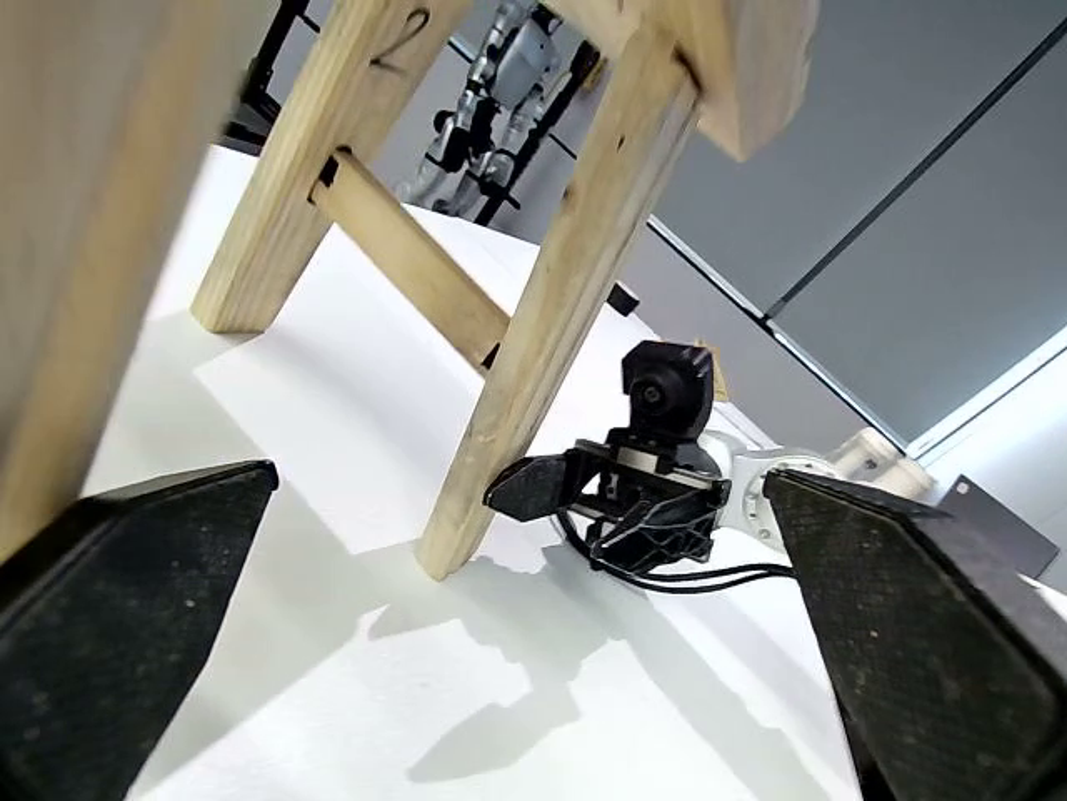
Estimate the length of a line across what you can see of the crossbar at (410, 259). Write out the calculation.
True size: about 2.9 cm
Edges: (389, 281), (432, 239)
Size in pixels = sqrt((432 - 389)^2 + (281 - 239)^2) = 60 px
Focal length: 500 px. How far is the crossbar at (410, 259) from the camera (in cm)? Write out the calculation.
Depth = focal length * true size / size in pixels = 500 * 2.9 / 60 = 24.2 cm
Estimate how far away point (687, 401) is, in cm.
27.4
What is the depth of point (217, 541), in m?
0.08
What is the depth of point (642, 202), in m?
0.19
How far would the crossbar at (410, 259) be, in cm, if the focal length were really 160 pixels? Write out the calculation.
Depth = focal length * true size / size in pixels = 160 * 2.9 / 60 = 7.7 cm
